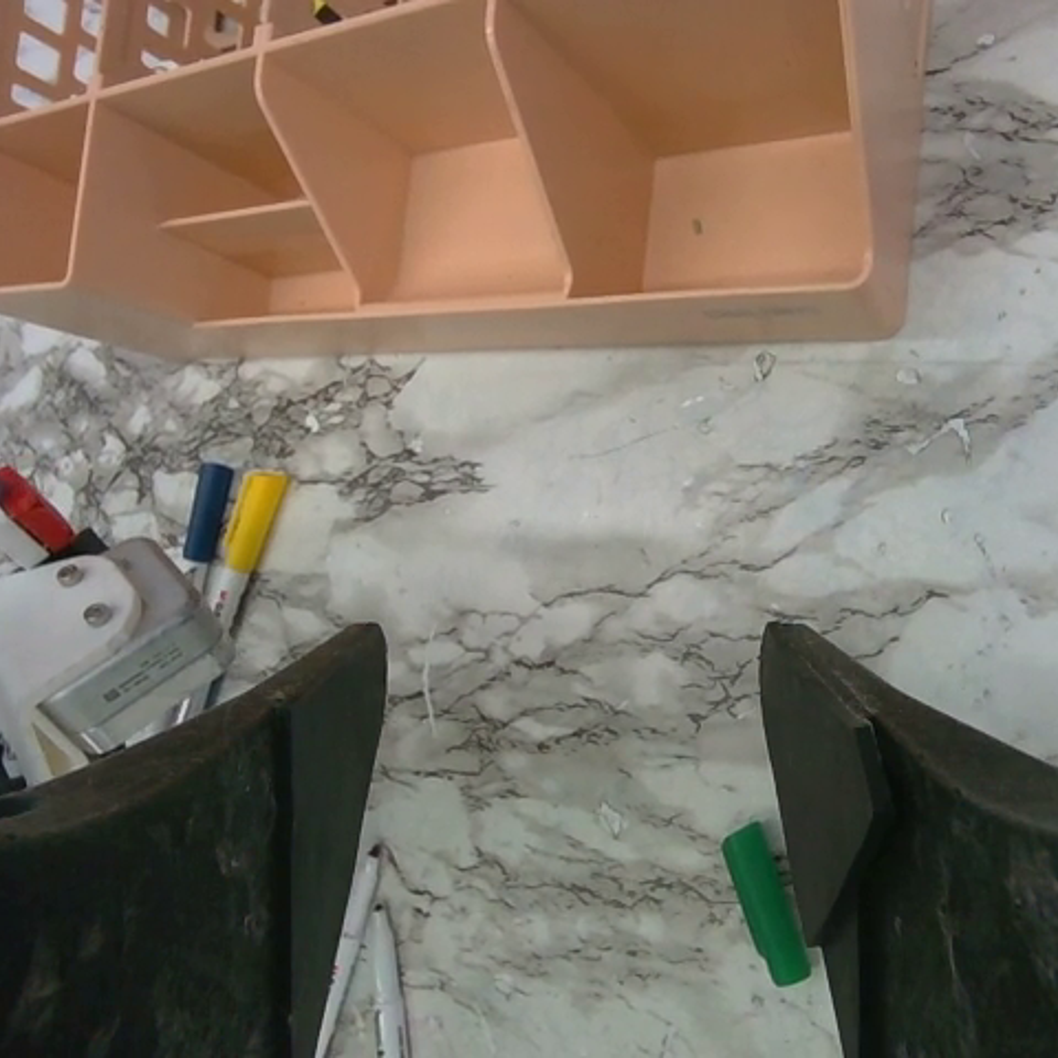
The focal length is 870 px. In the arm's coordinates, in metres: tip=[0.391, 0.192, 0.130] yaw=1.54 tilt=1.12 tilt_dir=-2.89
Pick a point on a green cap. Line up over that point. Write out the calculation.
Green cap: at (772, 924)
Spot straight below the gripper: (776, 652)
Gap right in the picture ≈ -0.002 m
Gap up in the picture ≈ -0.072 m
Picture right, in the arm's axes = (cos(yaw), sin(yaw)) = (cos(1.54), sin(1.54)) = (0.031, 1.000)
Picture up, in the arm's axes = (-sin(yaw), cos(yaw)) = (-1.000, 0.031)
Move = gap right × picture right + gap up × picture up = -0.002 × (0.031, 1.000) + (-0.072) × (-1.000, 0.031) = (0.072, -0.004) m
Goal = tip + move = (0.391, 0.192) + (0.072, -0.004) = (0.463, 0.188) m
Length of the move = √(0.072² + (-0.004)²) = 0.072 m
Lined up before the move (within 0.02 m)? 0.072 ≥ 0.02, so no
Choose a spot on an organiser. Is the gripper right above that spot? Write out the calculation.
Organiser: at (199, 177)
Spot straight below the gripper: (776, 652)
Gap right in the picture ≈ -0.187 m
Gap up in the picture ≈ 0.171 m
Picture right, in the arm's axes = (cos(yaw), sin(yaw)) = (cos(1.54), sin(1.54)) = (0.031, 1.000)
Picture up, in the arm's axes = (-sin(yaw), cos(yaw)) = (-1.000, 0.031)
Move = gap right × picture right + gap up × picture up = -0.187 × (0.031, 1.000) + 0.171 × (-1.000, 0.031) = (-0.177, -0.182) m
Goal = tip + move = (0.391, 0.192) + (-0.177, -0.182) = (0.214, 0.010) m
Length of the move = √((-0.177)² + (-0.182)²) = 0.254 m
Lined up (within 0.02 m)? 0.254 ≥ 0.02, so no
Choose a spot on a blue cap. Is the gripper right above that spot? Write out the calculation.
Blue cap: at (214, 479)
Spot straight below the gripper: (776, 652)
Gap right in the picture ≈ -0.229 m
Gap up in the picture ≈ 0.074 m
Picture right, in the arm's axes = (cos(yaw), sin(yaw)) = (cos(1.54), sin(1.54)) = (0.031, 1.000)
Picture up, in the arm's axes = (-sin(yaw), cos(yaw)) = (-1.000, 0.031)
Move = gap right × picture right + gap up × picture up = -0.229 × (0.031, 1.000) + 0.074 × (-1.000, 0.031) = (-0.081, -0.227) m
Goal = tip + move = (0.391, 0.192) + (-0.081, -0.227) = (0.310, -0.035) m
Length of the move = √((-0.081)² + (-0.227)²) = 0.241 m
Lined up (within 0.02 m)? 0.241 ≥ 0.02, so no
